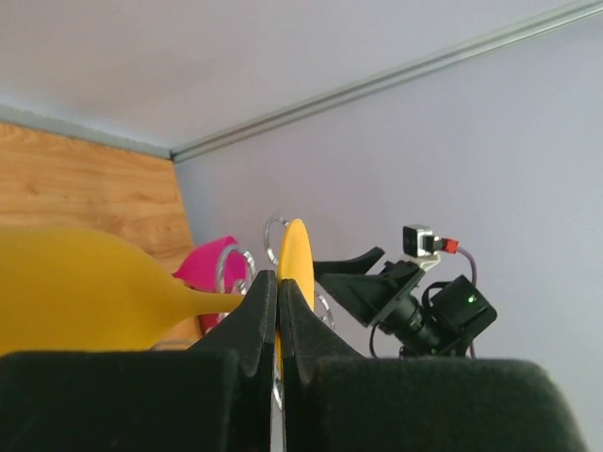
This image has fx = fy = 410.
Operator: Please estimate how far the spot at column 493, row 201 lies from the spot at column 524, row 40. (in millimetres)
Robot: 311 mm
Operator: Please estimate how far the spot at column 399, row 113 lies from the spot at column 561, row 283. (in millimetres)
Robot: 458 mm
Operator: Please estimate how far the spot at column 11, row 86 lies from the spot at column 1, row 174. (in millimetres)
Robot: 114 mm
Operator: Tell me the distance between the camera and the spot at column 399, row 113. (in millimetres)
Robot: 856 mm
